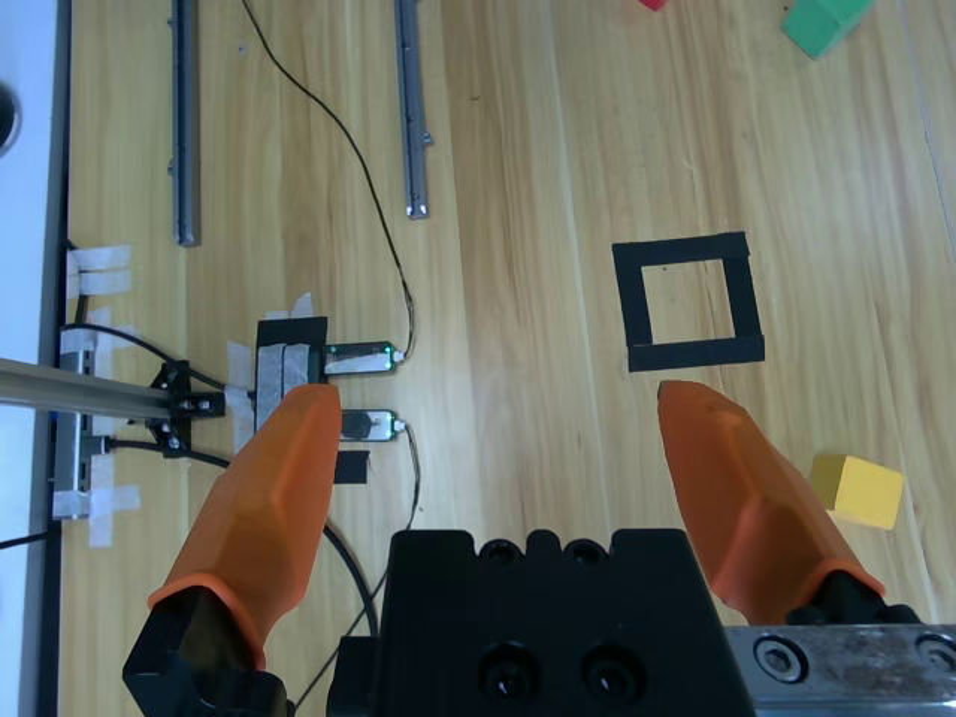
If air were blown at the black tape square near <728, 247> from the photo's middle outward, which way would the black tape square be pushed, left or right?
right
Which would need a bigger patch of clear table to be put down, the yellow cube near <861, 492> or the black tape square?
the black tape square
